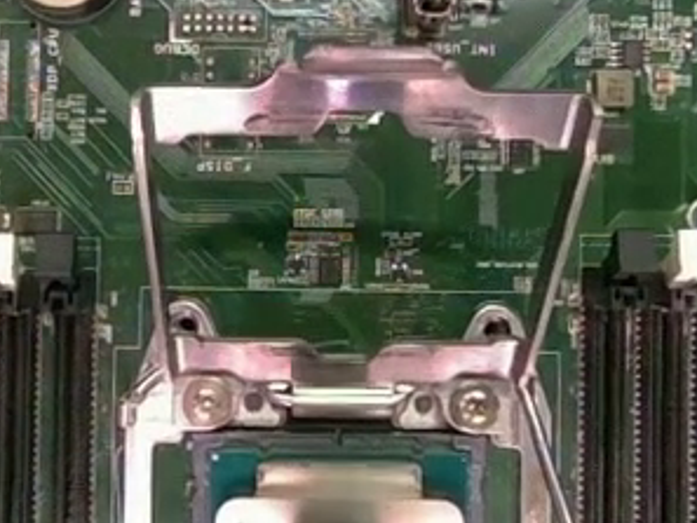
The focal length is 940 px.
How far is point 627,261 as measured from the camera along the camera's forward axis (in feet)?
0.504

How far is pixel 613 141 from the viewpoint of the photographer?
172 mm

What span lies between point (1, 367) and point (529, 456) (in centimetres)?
9.5

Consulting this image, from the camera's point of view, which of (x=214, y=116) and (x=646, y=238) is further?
(x=646, y=238)

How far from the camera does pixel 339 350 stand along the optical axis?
16.9cm

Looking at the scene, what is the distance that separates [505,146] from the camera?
0.170 m

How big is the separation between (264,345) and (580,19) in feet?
0.271

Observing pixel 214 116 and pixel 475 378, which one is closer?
pixel 214 116

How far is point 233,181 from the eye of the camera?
0.167m

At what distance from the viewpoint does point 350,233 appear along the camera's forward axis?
169mm

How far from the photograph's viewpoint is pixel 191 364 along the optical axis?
0.163 metres

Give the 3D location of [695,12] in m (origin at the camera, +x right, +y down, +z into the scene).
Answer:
(0.064, -0.046, 0.172)

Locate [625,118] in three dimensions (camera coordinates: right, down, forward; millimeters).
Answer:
(50, -26, 172)

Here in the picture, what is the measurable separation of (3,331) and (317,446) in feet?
0.192

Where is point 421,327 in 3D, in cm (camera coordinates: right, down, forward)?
(1.3, 1.2, 17.0)

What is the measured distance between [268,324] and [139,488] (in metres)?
0.037

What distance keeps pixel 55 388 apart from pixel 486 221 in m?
0.083

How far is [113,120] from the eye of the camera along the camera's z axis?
165mm

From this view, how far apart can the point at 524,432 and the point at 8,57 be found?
115 mm

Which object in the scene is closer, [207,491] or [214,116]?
[214,116]

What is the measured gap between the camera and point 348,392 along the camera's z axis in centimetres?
16.4
